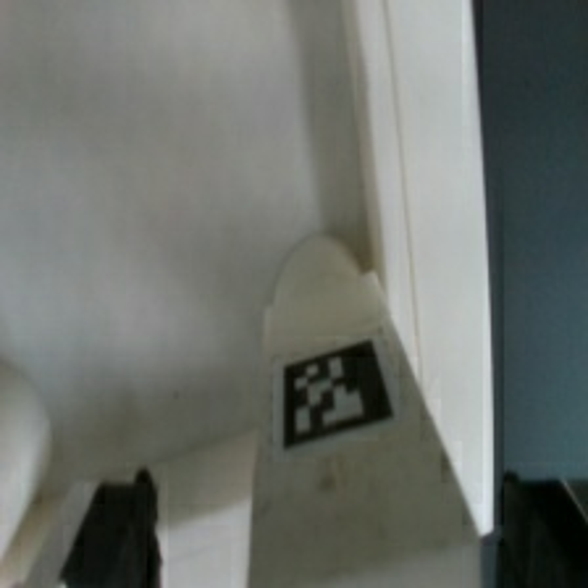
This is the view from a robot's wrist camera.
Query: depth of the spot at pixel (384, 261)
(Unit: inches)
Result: Depth: 5 inches.
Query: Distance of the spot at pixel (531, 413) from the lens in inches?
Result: The spot at pixel (531, 413) sits about 6 inches away.
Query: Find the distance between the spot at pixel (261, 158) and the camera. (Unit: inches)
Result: Looks like 5 inches.
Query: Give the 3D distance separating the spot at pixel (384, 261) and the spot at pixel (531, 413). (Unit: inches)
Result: 3 inches
